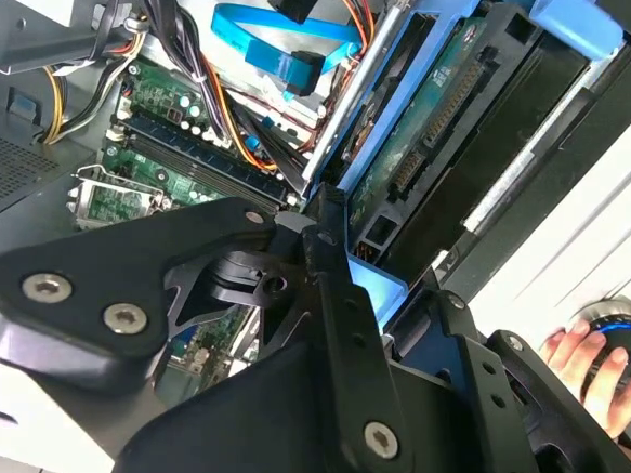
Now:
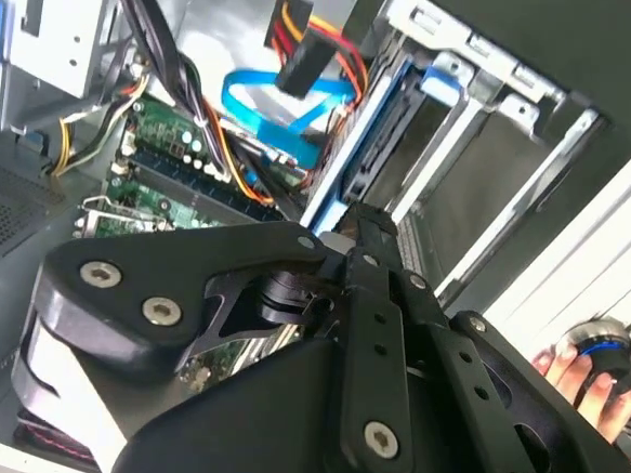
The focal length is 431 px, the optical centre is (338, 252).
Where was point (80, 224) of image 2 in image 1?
[74, 194]
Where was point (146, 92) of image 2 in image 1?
[142, 54]
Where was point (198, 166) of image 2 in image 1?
[197, 132]
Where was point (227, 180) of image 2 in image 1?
[227, 146]
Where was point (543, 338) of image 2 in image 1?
[553, 319]
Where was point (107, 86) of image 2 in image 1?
[100, 39]
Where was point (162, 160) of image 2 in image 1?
[159, 126]
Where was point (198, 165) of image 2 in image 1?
[196, 131]
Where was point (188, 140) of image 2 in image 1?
[186, 104]
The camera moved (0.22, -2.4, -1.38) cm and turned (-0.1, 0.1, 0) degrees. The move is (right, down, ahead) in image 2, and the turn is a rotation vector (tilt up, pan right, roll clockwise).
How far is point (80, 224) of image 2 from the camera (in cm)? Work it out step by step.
Match in image 1: (74, 194)
Lens distortion: small
With the camera's turn undone = (74, 194) rotated by (0.1, -0.1, 0) degrees = (73, 193)
Disparity in y = 193 − 224 = -31 px
Pixels from centre = 193 − 252 = -59 px
Depth = (focal length × move down − pixels from centre × move ahead) ÷ disparity = (431 × (-2.4) − (-59) × (-1.38)) ÷ (-31) = (-1034.4 − 81.42) ÷ (-31) = -1115.82 ÷ (-31) = 36.0 cm
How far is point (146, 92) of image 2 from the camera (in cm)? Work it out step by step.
Match in image 1: (142, 54)
Lens distortion: small
With the camera's turn undone = (142, 54) rotated by (0.1, -0.1, 0) degrees = (141, 53)
Disparity in y = 53 − 92 = -39 px
Pixels from centre = 53 − 252 = -199 px
Depth = (focal length × move down − pixels from centre × move ahead) ÷ disparity = (431 × (-2.4) − (-199) × (-1.38)) ÷ (-39) = (-1034.4 − 274.62) ÷ (-39) = -1309.02 ÷ (-39) = 33.6 cm
